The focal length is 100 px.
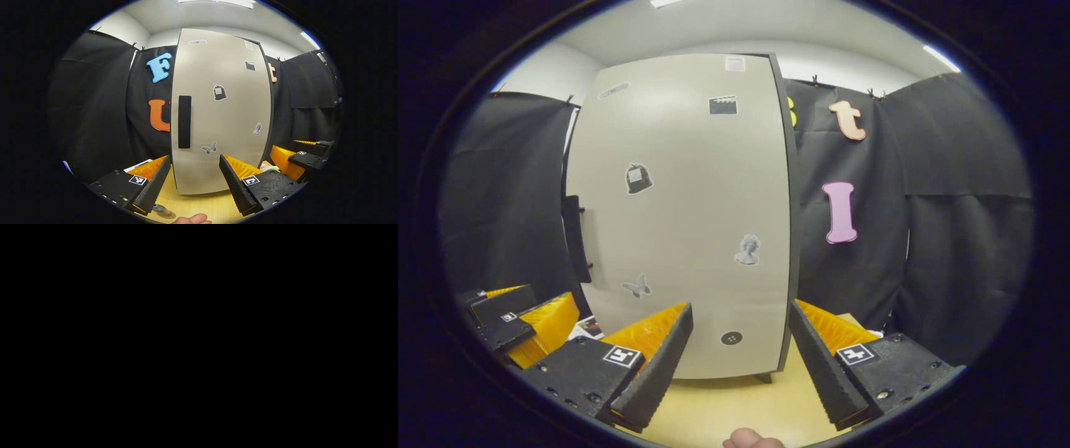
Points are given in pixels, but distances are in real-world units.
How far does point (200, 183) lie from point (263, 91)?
467 millimetres

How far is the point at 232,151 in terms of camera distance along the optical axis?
0.977ft

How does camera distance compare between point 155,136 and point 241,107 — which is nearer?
point 241,107

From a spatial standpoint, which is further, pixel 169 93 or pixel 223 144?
pixel 169 93

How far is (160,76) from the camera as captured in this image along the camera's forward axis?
2.545 ft

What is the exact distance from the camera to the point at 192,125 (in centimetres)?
29.4

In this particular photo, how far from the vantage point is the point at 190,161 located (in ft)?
0.985

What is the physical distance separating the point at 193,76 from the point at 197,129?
0.604 ft

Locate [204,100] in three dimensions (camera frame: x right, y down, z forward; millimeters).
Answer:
(21, -43, 291)

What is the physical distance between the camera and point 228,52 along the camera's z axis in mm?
282

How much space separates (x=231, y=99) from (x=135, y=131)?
843mm

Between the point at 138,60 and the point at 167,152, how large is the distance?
105.4 centimetres

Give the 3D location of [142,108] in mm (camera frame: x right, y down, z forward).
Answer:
(-472, -52, 755)

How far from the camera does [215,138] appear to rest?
29.6 centimetres

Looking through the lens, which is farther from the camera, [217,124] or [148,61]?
[148,61]

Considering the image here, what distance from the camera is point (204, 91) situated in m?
0.289

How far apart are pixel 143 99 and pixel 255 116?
0.827 meters

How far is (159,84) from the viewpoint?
2.533ft

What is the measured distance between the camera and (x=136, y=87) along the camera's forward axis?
29.62 inches

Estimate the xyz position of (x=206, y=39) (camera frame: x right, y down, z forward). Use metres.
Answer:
(0.031, -0.324, 0.281)

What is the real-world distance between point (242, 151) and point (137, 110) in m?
0.833
